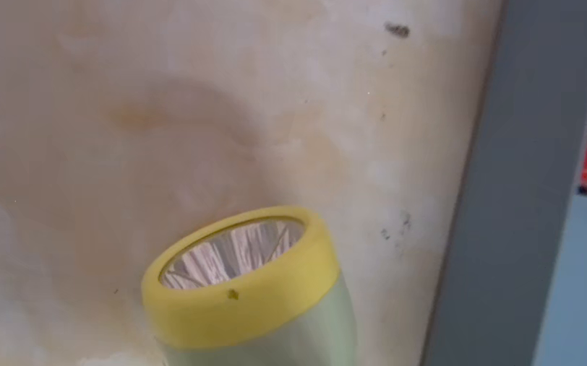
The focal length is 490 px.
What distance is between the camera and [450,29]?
0.16 metres

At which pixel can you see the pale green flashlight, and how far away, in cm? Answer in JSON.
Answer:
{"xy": [254, 362], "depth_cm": 9.4}

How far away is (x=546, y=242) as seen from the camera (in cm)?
13.3

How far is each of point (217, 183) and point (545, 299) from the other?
0.273 feet

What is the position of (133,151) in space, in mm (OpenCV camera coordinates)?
(-42, -8, 121)

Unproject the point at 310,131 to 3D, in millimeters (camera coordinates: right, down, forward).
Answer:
(4, -14, 142)

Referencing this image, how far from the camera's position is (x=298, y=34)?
14.0cm

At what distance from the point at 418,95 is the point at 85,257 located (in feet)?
0.35

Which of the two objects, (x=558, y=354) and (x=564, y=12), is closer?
(x=564, y=12)

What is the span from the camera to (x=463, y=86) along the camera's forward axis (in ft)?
0.54

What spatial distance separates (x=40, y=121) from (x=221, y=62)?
0.162 ft

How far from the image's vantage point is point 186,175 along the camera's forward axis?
0.13 m

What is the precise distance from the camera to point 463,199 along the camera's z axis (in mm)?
165

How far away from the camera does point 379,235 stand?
15.4 cm

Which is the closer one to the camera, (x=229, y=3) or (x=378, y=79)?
(x=229, y=3)

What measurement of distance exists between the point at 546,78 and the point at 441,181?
37mm

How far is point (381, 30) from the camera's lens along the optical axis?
0.495 feet

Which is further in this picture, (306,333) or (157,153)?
(157,153)
